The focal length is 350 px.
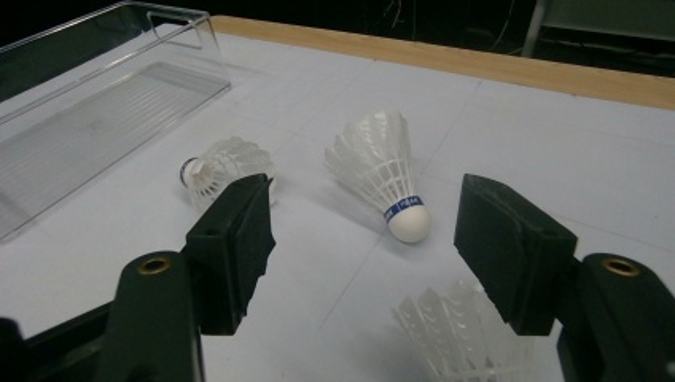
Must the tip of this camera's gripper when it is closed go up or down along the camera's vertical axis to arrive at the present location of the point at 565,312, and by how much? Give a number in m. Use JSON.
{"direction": "down", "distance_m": 0.018}

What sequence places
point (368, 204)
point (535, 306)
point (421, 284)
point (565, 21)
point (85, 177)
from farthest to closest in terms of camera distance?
point (565, 21)
point (85, 177)
point (368, 204)
point (421, 284)
point (535, 306)

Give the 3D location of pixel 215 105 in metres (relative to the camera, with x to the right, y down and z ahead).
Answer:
(-0.128, -0.090, 0.366)

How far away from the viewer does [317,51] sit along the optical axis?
16.88 inches

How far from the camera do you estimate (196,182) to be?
0.248 m

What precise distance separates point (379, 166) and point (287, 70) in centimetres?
24.2

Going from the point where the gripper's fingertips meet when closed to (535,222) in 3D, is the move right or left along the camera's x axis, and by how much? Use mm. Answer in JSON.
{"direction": "right", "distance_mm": 34}

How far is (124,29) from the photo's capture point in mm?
424

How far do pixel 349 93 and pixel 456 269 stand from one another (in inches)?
8.53

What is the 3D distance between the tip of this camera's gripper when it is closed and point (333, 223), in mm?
124

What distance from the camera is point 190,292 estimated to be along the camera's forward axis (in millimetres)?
61

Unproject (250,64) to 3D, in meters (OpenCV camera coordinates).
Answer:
(-0.106, -0.156, 0.426)

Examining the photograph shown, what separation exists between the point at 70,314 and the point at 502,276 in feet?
0.805

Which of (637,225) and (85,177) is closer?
(637,225)

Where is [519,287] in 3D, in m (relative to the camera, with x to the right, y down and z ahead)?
(0.040, 0.021, 0.075)

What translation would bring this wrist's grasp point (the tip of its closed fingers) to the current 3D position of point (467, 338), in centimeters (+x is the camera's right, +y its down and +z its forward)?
(4.0, 4.9, 1.7)

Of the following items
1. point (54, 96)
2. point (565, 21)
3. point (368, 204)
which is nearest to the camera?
point (368, 204)

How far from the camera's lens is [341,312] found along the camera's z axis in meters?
0.191

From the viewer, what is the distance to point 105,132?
1.149ft

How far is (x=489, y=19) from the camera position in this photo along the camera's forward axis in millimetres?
1493

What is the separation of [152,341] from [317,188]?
0.212m

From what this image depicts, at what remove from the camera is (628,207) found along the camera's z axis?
0.219 metres

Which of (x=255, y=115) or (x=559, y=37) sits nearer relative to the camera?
(x=255, y=115)

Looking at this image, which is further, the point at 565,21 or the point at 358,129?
the point at 565,21

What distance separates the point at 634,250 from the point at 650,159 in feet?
0.295

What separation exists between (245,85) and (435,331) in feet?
1.116

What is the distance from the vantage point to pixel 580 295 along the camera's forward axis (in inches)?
2.55
